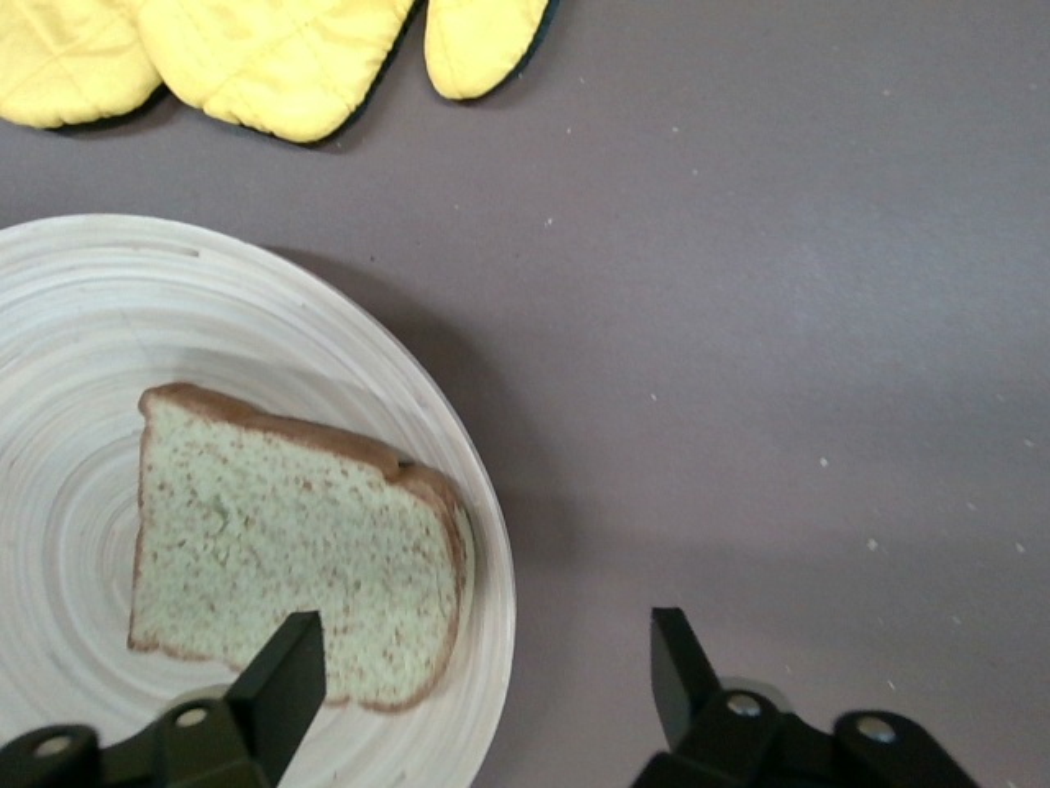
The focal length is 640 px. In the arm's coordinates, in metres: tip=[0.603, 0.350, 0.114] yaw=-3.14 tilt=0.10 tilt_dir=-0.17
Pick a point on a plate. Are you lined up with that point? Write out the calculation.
Plate: pixel (118, 304)
Where the gripper would land: (527, 507)
Offset right in the picture ≈ -0.156 m
Offset up in the picture ≈ 0.088 m
Picture right, in the arm's axes = (cos(yaw), sin(yaw)) = (cos(-3.14), sin(-3.14)) = (-1.000, -0.002)
Picture up, in the arm's axes = (-sin(yaw), cos(yaw)) = (0.002, -1.000)
Move = offset right * picture right + offset up * picture up = -0.156 * (-1.000, -0.002) + 0.088 * (0.002, -1.000) = (0.156, -0.088) m
Goal = tip + move = (0.603, 0.350) + (0.156, -0.088) = (0.759, 0.262) m
Distance to move = sqrt(0.156^2 + (-0.088)^2) = 0.179 m
Lined up (within 0.02 m)? 0.179 >= 0.02, so no
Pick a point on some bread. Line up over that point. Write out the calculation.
Bread: pixel (274, 516)
Where the gripper would land: (527, 507)
Offset right in the picture ≈ -0.093 m
Offset up in the picture ≈ 0.006 m
Picture right, in the arm's axes = (cos(yaw), sin(yaw)) = (cos(-3.14), sin(-3.14)) = (-1.000, -0.002)
Picture up, in the arm's axes = (-sin(yaw), cos(yaw)) = (0.002, -1.000)
Move = offset right * picture right + offset up * picture up = -0.093 * (-1.000, -0.002) + 0.006 * (0.002, -1.000) = (0.093, -0.006) m
Goal = tip + move = (0.603, 0.350) + (0.093, -0.006) = (0.696, 0.344) m
Distance to move = sqrt(0.093^2 + (-0.006)^2) = 0.093 m
Already lined up (within 0.02 m)? 0.093 >= 0.02, so no
